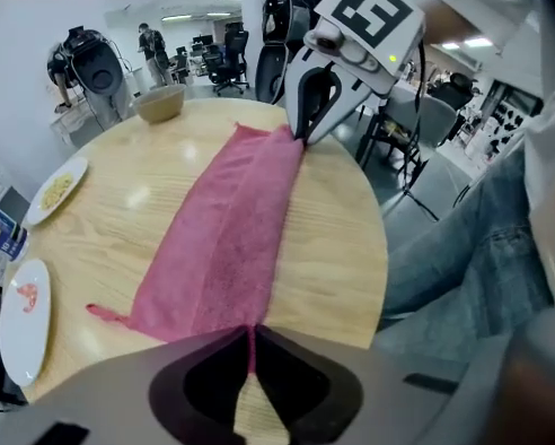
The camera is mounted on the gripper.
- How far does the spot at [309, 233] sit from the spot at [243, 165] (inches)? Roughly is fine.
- About 4in
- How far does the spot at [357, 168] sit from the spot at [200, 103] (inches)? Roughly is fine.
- About 14in
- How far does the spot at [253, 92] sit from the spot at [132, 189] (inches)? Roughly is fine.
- About 133in
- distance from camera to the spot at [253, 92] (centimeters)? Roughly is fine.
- About 265cm
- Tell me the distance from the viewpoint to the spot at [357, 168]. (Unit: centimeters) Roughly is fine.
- About 22cm
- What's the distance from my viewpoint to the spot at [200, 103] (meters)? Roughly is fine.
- About 0.32m
